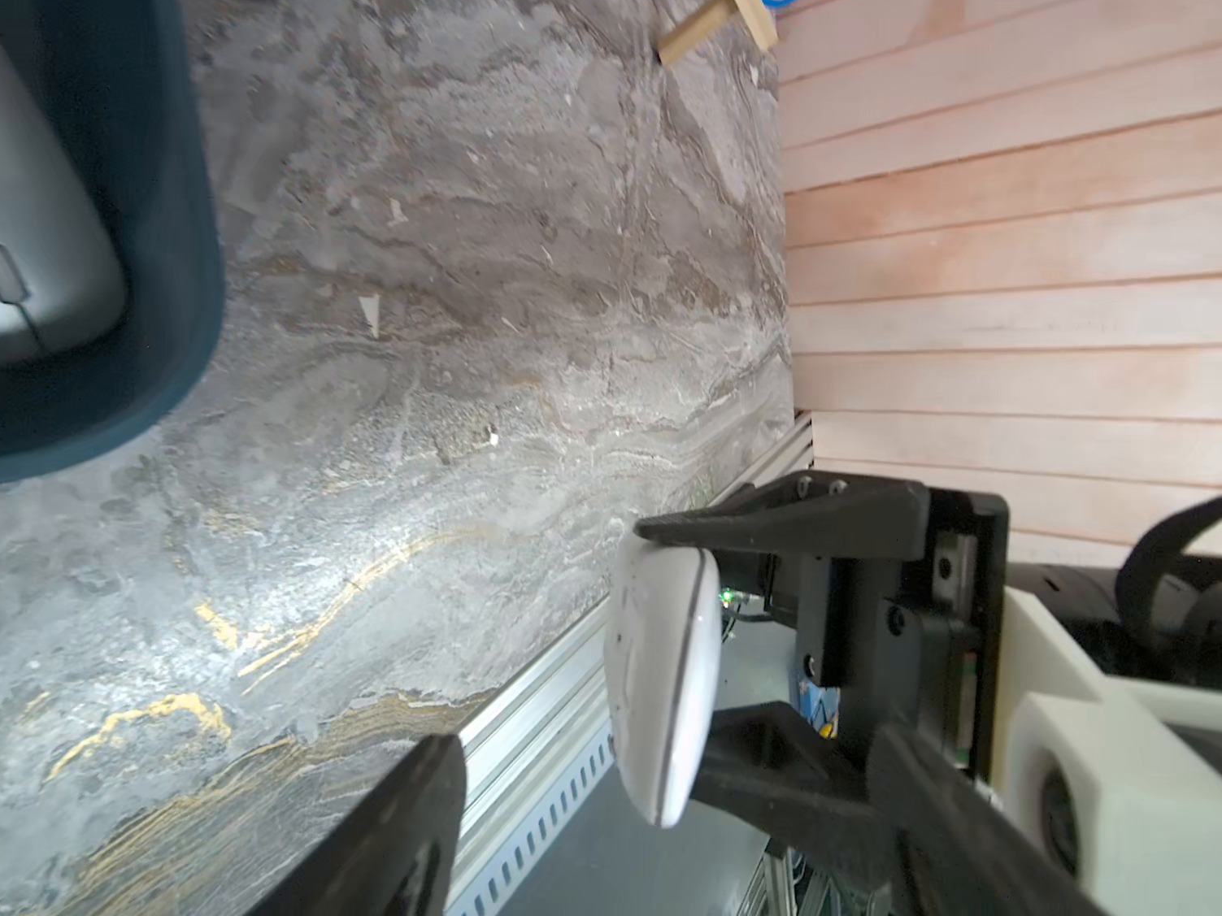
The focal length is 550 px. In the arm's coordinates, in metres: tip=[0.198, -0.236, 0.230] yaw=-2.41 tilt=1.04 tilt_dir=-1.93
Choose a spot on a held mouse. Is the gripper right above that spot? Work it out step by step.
Held mouse: pixel (658, 658)
Spot straight below the gripper: (206, 561)
Offset right in the image ~ 0.028 m
Offset up in the image ~ -0.001 m
Image right, in the arm's axes = (cos(yaw), sin(yaw)) = (cos(-2.41), sin(-2.41)) = (-0.744, -0.668)
Image up, in the arm's axes = (-sin(yaw), cos(yaw)) = (0.668, -0.744)
Move = offset right * image right + offset up * image up = 0.028 * (-0.744, -0.668) + (-0.001) * (0.668, -0.744) = (-0.021, -0.018) m
Target = tip + move = (0.198, -0.236) + (-0.021, -0.018) = (0.177, -0.254) m
Length of the move = sqrt((-0.021)**2 + (-0.018)**2) = 0.028 m
Lined up (within 0.02 m)? 0.028 >= 0.02, so no
